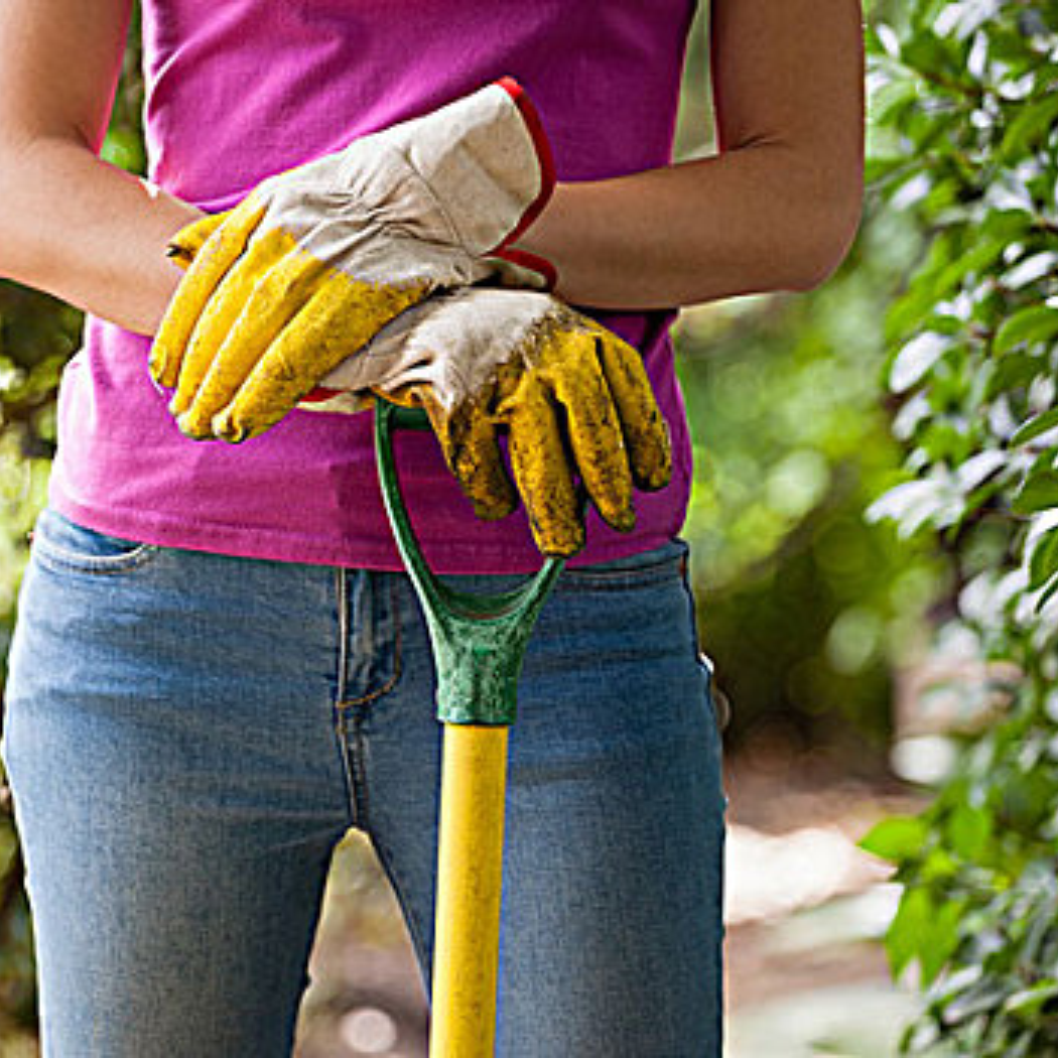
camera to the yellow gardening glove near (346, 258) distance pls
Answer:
About 126.5 cm.
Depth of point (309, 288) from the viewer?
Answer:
About 125.8 cm.
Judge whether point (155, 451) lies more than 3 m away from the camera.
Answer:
No.
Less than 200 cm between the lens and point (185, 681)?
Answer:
Yes.
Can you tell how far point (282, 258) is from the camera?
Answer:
About 126.0 cm.
